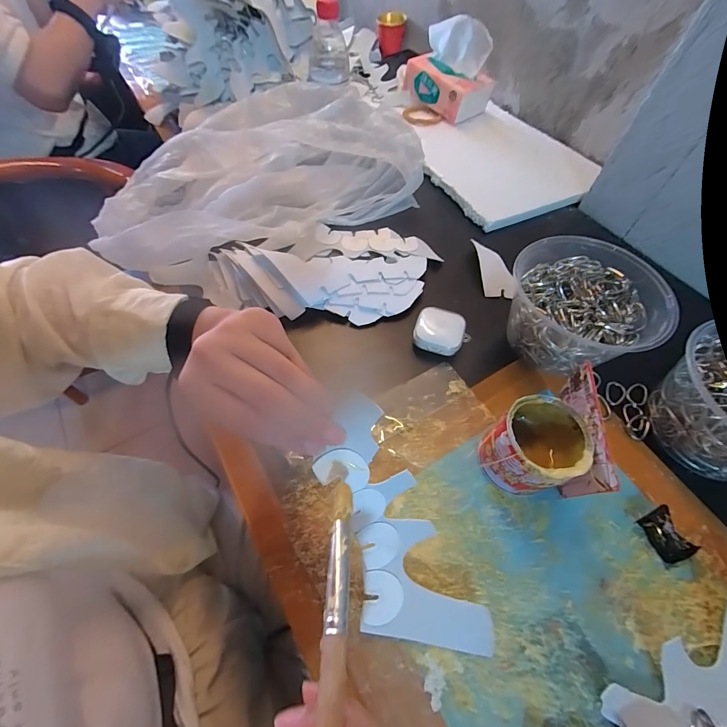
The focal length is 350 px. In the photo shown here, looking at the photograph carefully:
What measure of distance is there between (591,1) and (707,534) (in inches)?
28.15

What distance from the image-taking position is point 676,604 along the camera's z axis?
0.881 ft

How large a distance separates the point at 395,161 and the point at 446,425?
14.39 inches

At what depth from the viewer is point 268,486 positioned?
306 mm

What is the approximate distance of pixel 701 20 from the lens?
364 millimetres

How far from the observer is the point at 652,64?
0.485m

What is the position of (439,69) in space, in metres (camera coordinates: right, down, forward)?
(0.134, -0.518, 0.614)

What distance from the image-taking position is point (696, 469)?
32.8 centimetres

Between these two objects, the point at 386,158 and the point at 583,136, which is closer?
the point at 386,158

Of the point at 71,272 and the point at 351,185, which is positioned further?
the point at 351,185

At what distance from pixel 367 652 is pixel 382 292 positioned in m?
0.332

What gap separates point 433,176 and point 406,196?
10.9 centimetres

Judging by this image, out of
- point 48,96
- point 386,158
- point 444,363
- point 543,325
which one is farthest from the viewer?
point 48,96

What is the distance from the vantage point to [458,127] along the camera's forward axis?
634 millimetres

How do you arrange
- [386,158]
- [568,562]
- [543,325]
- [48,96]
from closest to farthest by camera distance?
[568,562] < [543,325] < [386,158] < [48,96]

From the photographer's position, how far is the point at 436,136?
2.036 feet

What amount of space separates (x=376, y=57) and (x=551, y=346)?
0.762 metres

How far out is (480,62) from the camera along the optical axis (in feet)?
1.947

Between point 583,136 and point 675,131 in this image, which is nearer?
point 675,131

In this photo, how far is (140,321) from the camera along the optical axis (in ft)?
0.874

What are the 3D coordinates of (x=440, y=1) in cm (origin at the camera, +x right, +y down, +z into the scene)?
(15.7, -73.8, 70.9)

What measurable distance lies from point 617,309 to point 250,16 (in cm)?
67.2

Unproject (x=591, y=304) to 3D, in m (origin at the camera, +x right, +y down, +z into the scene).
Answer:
(0.239, -0.062, 0.365)
